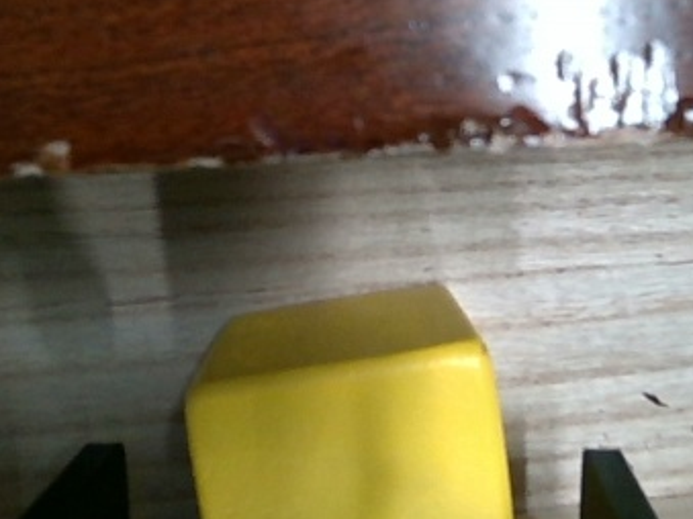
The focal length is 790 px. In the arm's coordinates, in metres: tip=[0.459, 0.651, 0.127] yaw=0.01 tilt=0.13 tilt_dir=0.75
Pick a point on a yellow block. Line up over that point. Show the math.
Yellow block: at (348, 434)
Spot straight below the gripper: (361, 470)
Error right in the picture ≈ -0.004 m
Error up in the picture ≈ 0.022 m
Picture right, in the arm's axes = (cos(yaw), sin(yaw)) = (cos(0.01), sin(0.01)) = (1.000, 0.010)
Picture up, in the arm's axes = (-sin(yaw), cos(yaw)) = (-0.010, 1.000)
Move = error right × picture right + error up × picture up = -0.004 × (1.000, 0.010) + 0.022 × (-0.010, 1.000) = (-0.004, 0.022) m
Target = tip + move = (0.459, 0.651) + (-0.004, 0.022) = (0.455, 0.673) m
Length of the move = √((-0.004)² + 0.022²) = 0.022 m
Already lined up (within 0.02 m)? 0.022 ≥ 0.02, so no
